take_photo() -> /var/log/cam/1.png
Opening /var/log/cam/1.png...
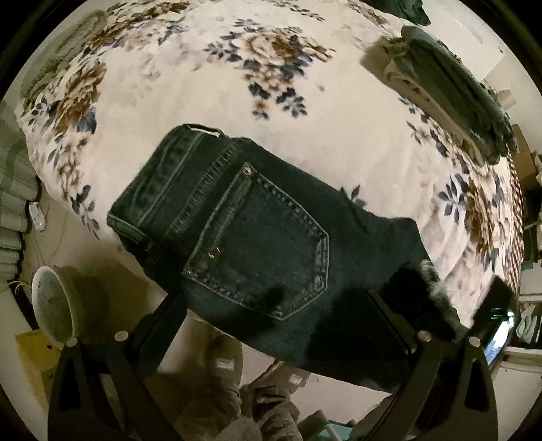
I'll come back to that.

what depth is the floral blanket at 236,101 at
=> ~198 millimetres
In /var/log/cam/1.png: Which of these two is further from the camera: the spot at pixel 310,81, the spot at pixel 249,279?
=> the spot at pixel 310,81
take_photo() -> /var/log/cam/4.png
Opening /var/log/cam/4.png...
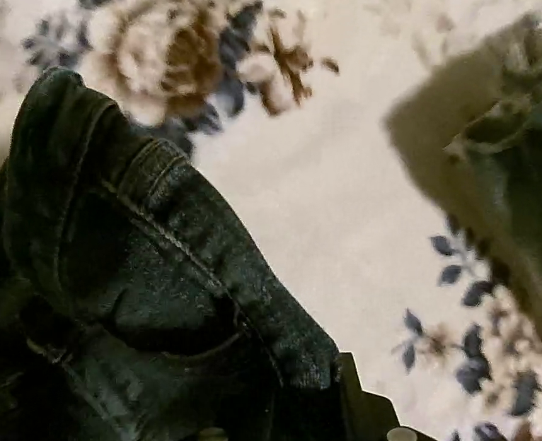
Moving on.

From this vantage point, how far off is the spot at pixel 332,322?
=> ~228 millimetres
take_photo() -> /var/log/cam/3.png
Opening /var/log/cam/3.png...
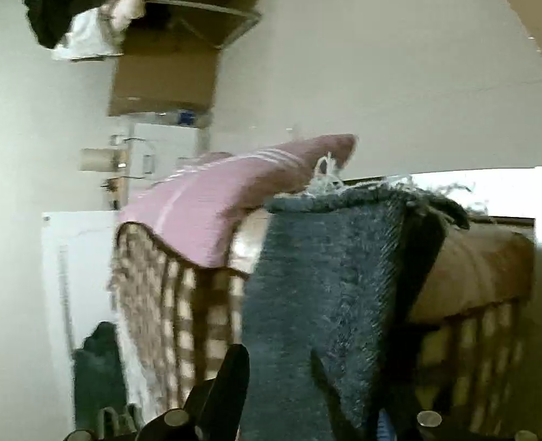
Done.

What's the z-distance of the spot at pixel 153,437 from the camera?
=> ~59 millimetres
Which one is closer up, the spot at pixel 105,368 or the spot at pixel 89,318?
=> the spot at pixel 105,368
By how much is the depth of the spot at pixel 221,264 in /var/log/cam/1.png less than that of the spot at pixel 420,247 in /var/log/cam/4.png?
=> 85 millimetres
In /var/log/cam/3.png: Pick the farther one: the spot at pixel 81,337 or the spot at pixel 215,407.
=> the spot at pixel 81,337
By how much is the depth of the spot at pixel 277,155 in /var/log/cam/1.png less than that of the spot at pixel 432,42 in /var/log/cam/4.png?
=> 72 millimetres
